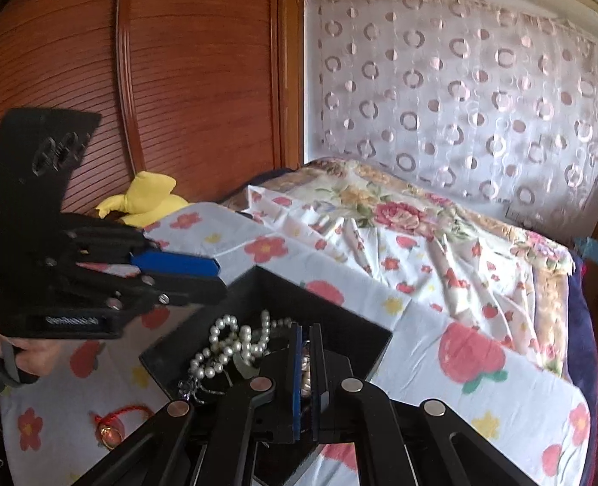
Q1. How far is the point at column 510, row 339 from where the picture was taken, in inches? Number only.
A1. 17.4

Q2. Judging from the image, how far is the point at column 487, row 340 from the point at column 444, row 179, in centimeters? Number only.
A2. 178.8

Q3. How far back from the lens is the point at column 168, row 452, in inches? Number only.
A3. 1.7

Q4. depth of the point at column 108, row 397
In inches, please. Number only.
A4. 6.4

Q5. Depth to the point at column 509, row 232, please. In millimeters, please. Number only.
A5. 859

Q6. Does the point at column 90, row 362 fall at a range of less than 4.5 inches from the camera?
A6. no

